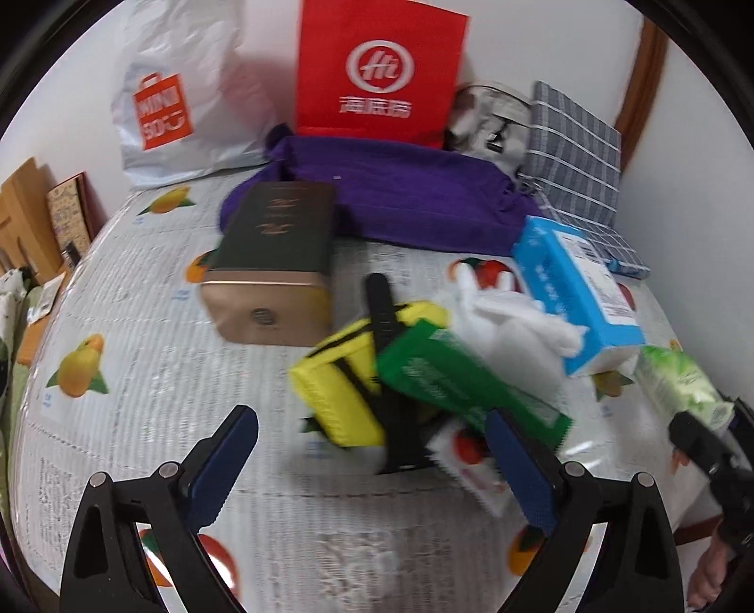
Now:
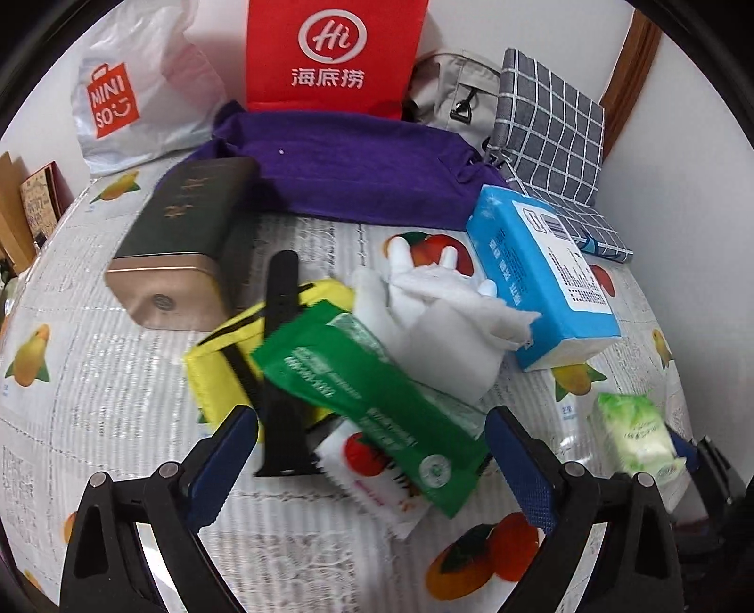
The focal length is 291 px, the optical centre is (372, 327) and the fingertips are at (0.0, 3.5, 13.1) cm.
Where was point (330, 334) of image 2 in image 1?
[434, 346]
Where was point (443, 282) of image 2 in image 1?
[515, 303]
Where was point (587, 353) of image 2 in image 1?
[619, 360]
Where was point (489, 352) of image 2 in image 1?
[554, 359]
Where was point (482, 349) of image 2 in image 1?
[549, 357]
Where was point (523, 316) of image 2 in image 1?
[578, 329]
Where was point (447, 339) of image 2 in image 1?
[525, 349]
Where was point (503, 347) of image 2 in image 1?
[564, 355]
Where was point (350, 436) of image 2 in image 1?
[458, 431]
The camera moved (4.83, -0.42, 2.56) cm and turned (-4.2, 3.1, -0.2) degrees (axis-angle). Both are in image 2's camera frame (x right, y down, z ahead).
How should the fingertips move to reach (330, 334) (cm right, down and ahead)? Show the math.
In image 1: (434, 346)
Lens distortion: small
Without the rotation = (434, 346) rotated by (4.2, -3.1, 0.2) degrees = (418, 325)
Disparity in x = 418 - 330 = 88 px
Pixels from centre = 418 - 372 = 46 px
Depth = (focal length * move right - pixels from centre * move ahead) / disparity = (291 * 4.83 - 46 * 2.56) / 88 = (1405.53 - 117.76) / 88 = 1287.77 / 88 = 14.6 cm
Right of the camera = (x - centre x) * depth / focal length = (330 - 372) * 14.6 / 291 = -2.1 cm
Down from the camera = (y - centre y) * depth / focal length = (334 - 327) * 14.6 / 291 = 0.4 cm
From the fingertips = (right, down, depth) - fingertips = (-2.1, 0.4, 14.6) - (0.0, 3.5, 13.1) = (-2.1, -3.1, 1.5) cm
Is that point where the fingertips would close? no
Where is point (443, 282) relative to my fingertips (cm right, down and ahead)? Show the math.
In image 1: (515, 303)
Lens distortion: too large to triangulate
Depth by eye ≈ 16.0 cm
Right of the camera ≈ 4.0 cm
Down from the camera ≈ -2.6 cm
From the fingertips = (right, down, depth) - fingertips = (4.0, -2.6, 16.0) - (0.0, 3.5, 13.1) = (4.0, -6.1, 2.9) cm
Is that point where the fingertips would close? no
